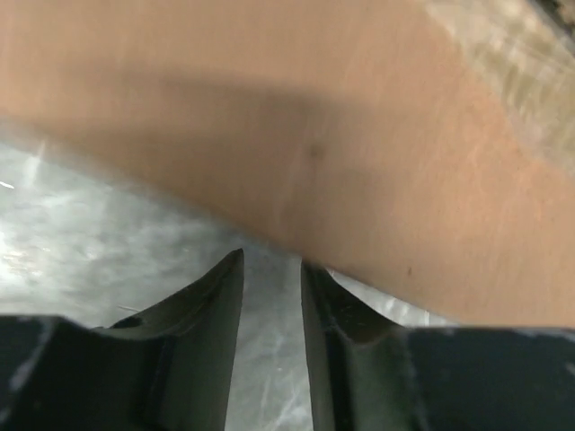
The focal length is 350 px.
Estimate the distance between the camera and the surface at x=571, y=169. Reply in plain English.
25.1 centimetres, roughly.

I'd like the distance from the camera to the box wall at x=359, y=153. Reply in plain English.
19.2 centimetres or so.

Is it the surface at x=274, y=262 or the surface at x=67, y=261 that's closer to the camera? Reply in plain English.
The surface at x=67, y=261 is nearer.

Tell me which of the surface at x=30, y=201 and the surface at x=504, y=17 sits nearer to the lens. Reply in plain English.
The surface at x=30, y=201 is in front.

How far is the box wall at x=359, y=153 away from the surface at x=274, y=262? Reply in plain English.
It's about 7.5 centimetres.

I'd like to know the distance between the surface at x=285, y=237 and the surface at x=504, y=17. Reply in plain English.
roughly 19.7 centimetres

